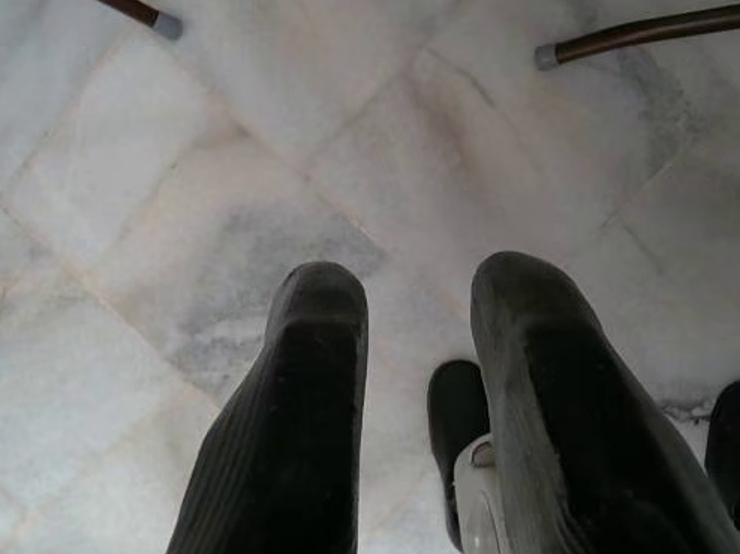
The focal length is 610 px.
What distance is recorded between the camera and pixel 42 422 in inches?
26.80

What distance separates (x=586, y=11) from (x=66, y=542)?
81.6 cm

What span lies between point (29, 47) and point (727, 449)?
0.87 meters

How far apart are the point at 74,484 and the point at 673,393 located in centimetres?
65.3

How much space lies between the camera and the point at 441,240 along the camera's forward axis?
2.151 feet

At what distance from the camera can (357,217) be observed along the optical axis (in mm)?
662

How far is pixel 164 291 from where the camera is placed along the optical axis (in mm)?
675

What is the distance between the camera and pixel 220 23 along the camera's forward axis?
684 millimetres

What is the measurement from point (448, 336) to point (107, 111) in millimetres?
459

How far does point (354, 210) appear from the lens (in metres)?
0.66

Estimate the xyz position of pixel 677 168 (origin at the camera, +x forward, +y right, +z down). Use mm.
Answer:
(643, 330, -117)

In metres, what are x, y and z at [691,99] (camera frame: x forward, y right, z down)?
(0.646, 0.348, -0.192)

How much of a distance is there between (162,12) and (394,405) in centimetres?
51.0

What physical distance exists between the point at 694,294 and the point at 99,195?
2.158 ft

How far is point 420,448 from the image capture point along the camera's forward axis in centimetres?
64.7

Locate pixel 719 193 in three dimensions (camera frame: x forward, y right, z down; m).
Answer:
(0.639, 0.373, -0.089)

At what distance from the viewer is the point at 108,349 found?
67.8cm

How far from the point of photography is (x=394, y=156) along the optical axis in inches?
26.12
